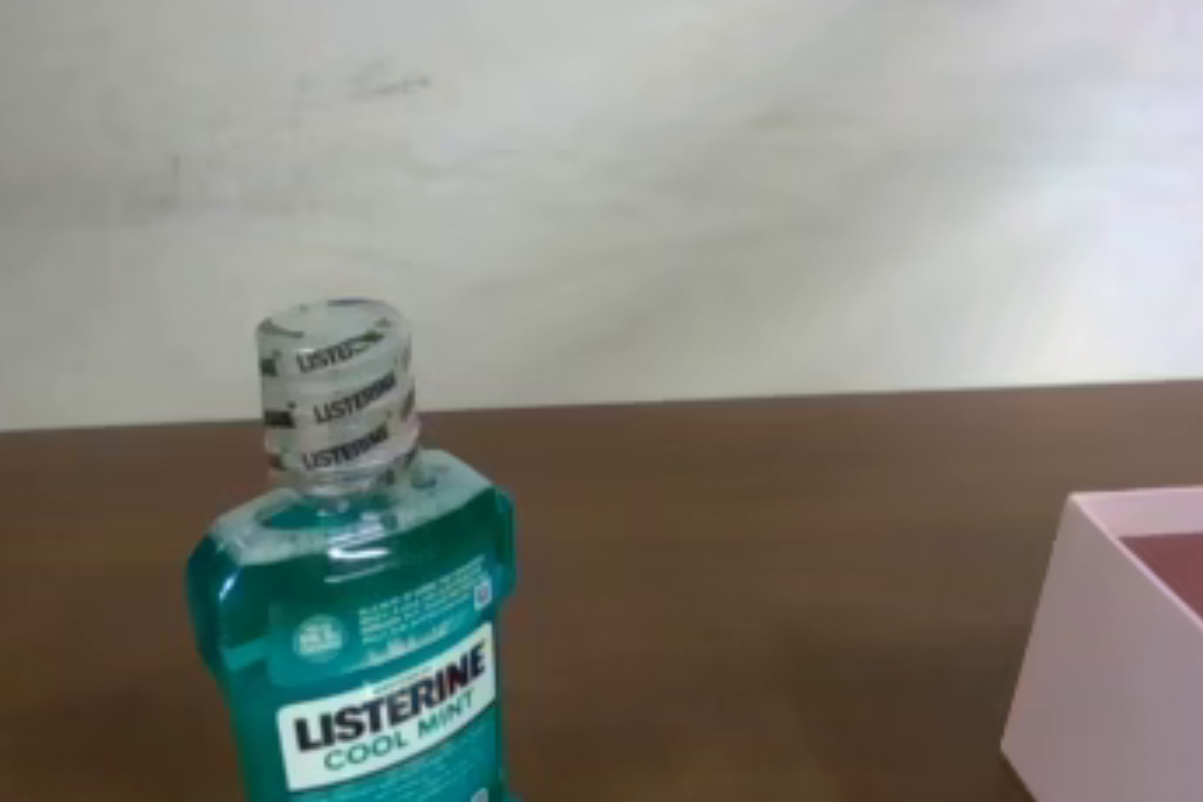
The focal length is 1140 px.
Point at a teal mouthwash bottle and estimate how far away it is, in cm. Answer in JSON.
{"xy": [350, 577], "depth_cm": 23.7}
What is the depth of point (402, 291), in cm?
59.2
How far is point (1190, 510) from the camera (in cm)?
31.6
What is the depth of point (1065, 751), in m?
0.334
